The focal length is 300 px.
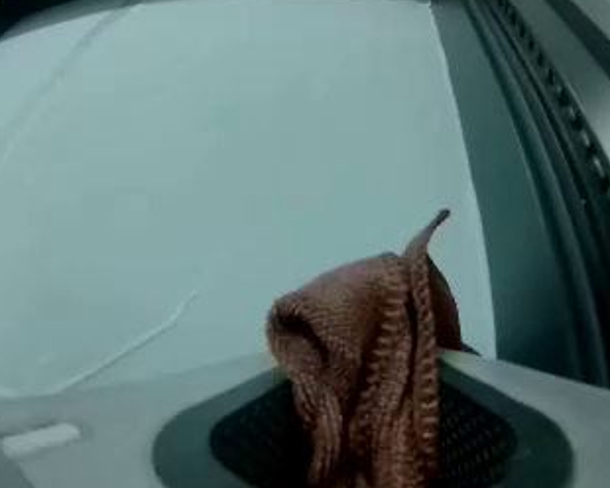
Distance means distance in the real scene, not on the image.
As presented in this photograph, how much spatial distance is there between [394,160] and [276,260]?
0.094m

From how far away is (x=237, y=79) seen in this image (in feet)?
0.726

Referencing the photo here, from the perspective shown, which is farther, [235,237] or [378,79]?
[378,79]

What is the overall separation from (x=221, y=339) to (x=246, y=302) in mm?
21

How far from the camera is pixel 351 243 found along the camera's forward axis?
155 mm

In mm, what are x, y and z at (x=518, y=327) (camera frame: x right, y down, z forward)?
(90, 40, 108)

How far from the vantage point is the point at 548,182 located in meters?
0.091

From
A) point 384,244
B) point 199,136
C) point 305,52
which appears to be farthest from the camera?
point 305,52

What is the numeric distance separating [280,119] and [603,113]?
18.6 cm

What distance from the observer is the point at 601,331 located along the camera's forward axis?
6.4cm

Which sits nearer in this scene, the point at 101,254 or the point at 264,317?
the point at 264,317

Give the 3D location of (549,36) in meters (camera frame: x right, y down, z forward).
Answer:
(0.114, -0.098, 0.090)

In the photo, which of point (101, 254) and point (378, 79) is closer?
point (101, 254)

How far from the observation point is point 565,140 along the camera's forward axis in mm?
83

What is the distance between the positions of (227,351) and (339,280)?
0.254 ft

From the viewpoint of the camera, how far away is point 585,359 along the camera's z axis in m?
0.068

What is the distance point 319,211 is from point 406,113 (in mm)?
102

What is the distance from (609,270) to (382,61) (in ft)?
0.753

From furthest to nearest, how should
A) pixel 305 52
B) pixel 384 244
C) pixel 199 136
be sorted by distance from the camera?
1. pixel 305 52
2. pixel 199 136
3. pixel 384 244

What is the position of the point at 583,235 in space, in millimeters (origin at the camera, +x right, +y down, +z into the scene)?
(93, 0, 74)

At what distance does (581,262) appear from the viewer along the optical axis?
75mm

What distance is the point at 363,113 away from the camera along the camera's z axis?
19.3 cm

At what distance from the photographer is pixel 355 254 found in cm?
15.2
